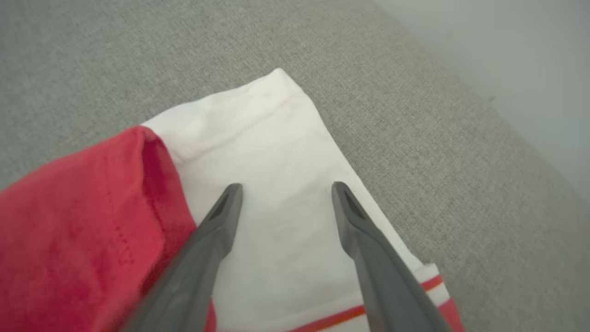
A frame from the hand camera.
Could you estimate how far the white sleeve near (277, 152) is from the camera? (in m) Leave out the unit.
0.114
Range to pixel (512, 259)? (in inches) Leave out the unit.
4.2
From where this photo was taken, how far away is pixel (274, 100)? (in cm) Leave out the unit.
12.0
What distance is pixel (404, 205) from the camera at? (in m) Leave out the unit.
0.109
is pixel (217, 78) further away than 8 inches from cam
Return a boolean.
false
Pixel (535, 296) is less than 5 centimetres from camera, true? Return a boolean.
false
